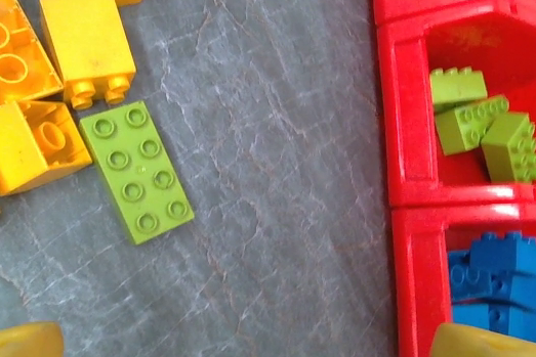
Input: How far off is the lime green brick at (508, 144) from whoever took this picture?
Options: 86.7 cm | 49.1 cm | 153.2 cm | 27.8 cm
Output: 27.8 cm
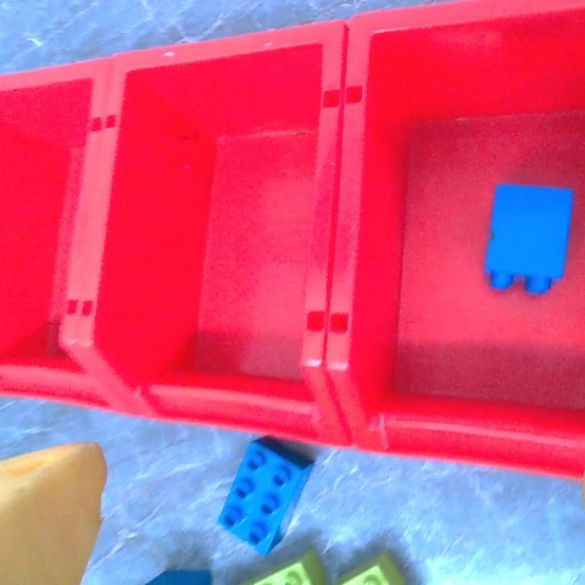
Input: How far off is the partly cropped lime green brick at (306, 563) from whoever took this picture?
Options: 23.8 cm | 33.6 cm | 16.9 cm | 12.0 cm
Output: 23.8 cm
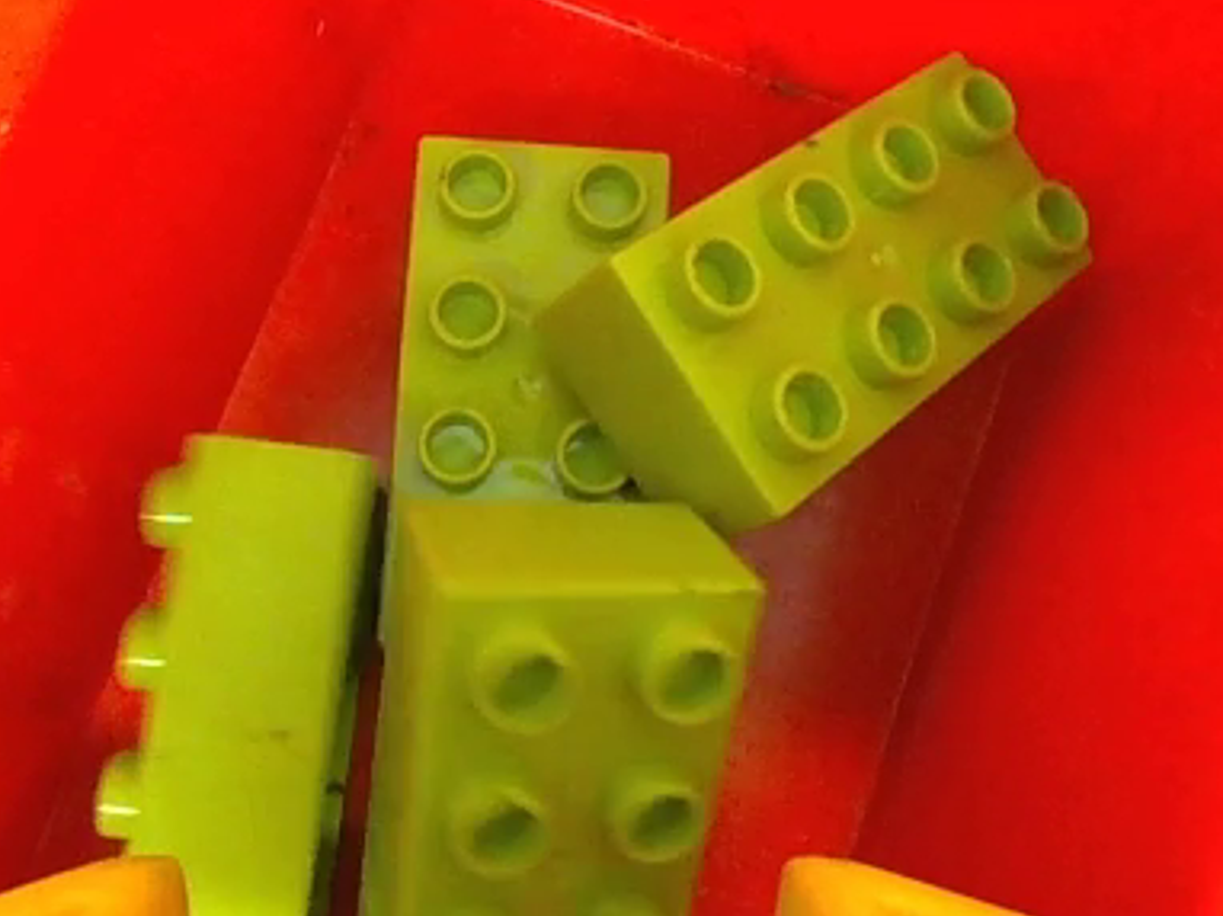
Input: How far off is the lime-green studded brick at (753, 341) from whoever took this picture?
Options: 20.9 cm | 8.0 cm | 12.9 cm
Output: 12.9 cm
